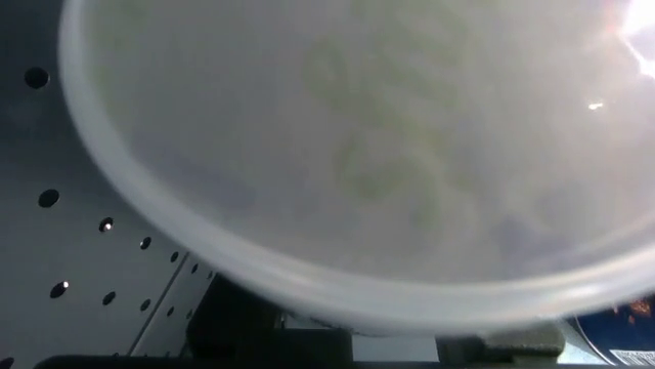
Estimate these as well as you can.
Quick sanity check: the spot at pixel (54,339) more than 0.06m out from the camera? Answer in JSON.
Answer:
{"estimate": true}
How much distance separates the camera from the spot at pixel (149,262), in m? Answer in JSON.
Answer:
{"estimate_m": 0.148}
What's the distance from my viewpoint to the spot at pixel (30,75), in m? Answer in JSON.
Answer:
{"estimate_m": 0.080}
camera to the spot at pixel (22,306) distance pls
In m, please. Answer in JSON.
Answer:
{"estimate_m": 0.098}
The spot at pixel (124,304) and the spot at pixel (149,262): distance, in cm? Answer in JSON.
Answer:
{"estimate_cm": 1.9}
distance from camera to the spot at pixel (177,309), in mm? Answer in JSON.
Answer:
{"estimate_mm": 182}
